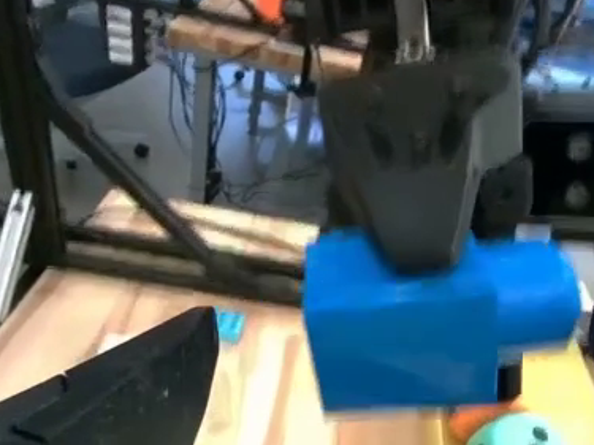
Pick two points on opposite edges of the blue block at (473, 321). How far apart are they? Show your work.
Real span: about 5.4 cm
Endpoints: (306, 321), (574, 321)
Apparent span = 574 - 306 = 268 px
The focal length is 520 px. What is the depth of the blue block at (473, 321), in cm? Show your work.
Distance = focal length * real span / apparent span = 520 * 5.4 / 268 = 10.5 cm
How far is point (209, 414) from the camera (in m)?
0.518
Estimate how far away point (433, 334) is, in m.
0.097
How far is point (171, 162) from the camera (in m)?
2.339
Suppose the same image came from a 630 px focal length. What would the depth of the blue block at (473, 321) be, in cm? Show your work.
Distance = focal length * real span / apparent span = 630 * 5.4 / 268 = 12.7 cm
